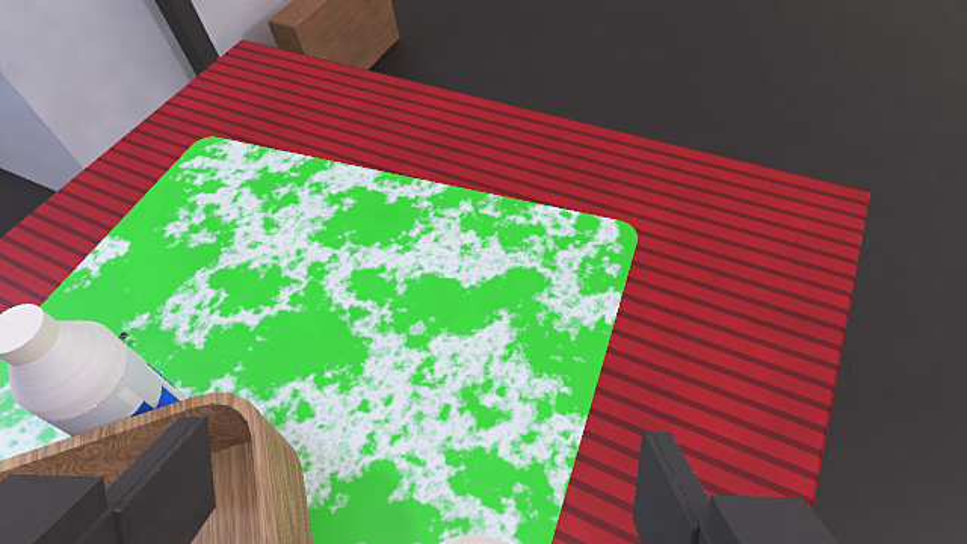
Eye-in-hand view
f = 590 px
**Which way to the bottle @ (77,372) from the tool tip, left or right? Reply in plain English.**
Aligning the TCP with the bottle @ (77,372) requires a shift to the left.

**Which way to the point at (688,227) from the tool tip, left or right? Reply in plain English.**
Aligning the TCP with the point at (688,227) requires a shift to the right.

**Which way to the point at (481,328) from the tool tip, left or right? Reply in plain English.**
Aligning the TCP with the point at (481,328) requires a shift to the right.

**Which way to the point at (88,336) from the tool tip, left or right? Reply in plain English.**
Aligning the TCP with the point at (88,336) requires a shift to the left.

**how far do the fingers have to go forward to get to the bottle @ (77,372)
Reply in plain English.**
The approach-axis offset between the TCP and the bottle @ (77,372) is 185 millimetres.

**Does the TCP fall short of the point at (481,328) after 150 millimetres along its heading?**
yes

